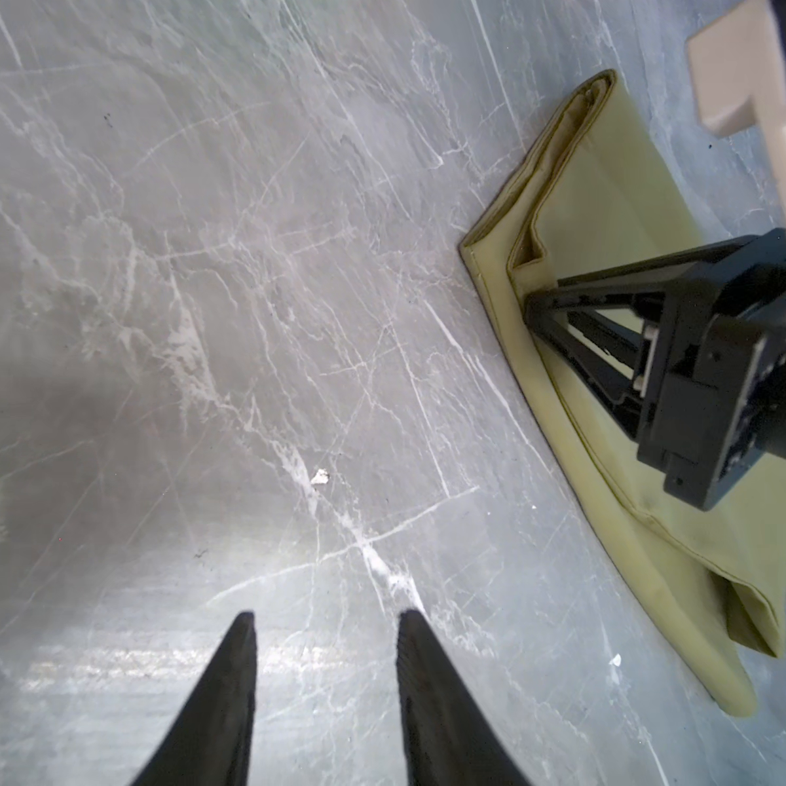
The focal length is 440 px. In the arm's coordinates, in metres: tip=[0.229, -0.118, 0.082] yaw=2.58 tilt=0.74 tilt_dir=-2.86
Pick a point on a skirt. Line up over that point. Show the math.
Skirt: pixel (602, 204)
Going straight down, the gripper lands at: (221, 551)
Offset right in the image ≈ 0.216 m
Offset up in the image ≈ 0.158 m
Image right, in the arm's axes = (cos(yaw), sin(yaw)) = (cos(2.58), sin(2.58)) = (-0.846, 0.533)
Image up, in the arm's axes = (-sin(yaw), cos(yaw)) = (-0.533, -0.846)
Move = offset right × image right + offset up × image up = 0.216 × (-0.846, 0.533) + 0.158 × (-0.533, -0.846) = (-0.267, -0.019) m
Target = tip + move = (0.229, -0.118) + (-0.267, -0.019) = (-0.038, -0.137) m
Length of the move = √((-0.267)² + (-0.019)²) = 0.268 m
Lined up already (within 0.02 m)? 0.268 ≥ 0.02, so no
